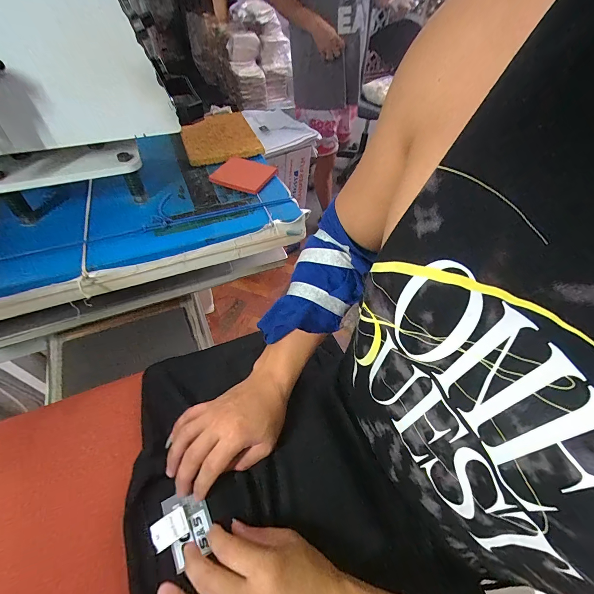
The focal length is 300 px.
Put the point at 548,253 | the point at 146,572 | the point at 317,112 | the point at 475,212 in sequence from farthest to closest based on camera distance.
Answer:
the point at 317,112 → the point at 146,572 → the point at 475,212 → the point at 548,253

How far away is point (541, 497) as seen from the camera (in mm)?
165

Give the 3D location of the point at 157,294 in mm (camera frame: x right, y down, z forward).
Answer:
(-247, -5, 537)

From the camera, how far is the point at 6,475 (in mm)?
345

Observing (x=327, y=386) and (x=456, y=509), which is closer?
(x=456, y=509)

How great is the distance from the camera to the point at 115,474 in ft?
1.166

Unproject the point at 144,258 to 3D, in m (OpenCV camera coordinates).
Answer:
(-0.204, -0.051, 0.405)

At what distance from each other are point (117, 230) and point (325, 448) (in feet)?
1.336

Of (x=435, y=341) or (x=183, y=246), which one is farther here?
(x=183, y=246)

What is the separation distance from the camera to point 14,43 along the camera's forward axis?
0.961 feet

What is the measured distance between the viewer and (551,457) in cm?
15.5

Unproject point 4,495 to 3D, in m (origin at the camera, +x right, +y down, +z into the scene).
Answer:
(-0.325, 0.220, 0.336)

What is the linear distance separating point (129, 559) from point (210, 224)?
0.395 m

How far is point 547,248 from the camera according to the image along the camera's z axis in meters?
0.143

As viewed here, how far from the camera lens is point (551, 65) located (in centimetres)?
14.0

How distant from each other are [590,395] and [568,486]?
0.166 feet

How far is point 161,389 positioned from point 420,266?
0.370 metres

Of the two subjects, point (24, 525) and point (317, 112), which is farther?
point (317, 112)

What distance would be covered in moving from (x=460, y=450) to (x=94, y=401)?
0.420m

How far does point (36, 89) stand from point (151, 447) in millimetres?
424

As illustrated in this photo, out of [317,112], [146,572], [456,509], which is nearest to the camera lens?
[456,509]

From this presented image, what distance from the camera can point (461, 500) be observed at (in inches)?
9.29

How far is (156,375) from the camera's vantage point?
1.385ft
